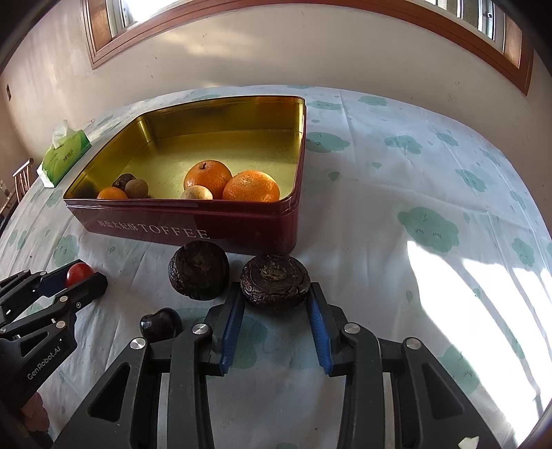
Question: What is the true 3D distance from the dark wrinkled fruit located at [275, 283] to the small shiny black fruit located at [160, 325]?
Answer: I'd say 7.0 cm.

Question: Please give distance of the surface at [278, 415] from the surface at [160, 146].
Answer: 32.3 cm

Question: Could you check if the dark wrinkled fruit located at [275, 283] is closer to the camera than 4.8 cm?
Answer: no

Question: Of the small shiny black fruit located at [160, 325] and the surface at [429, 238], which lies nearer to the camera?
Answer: The small shiny black fruit located at [160, 325] is nearer the lens.

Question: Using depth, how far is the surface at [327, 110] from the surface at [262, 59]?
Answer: Roughly 31.8 cm in a straight line.

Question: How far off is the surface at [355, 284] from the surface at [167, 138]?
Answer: I get 30.3 cm.

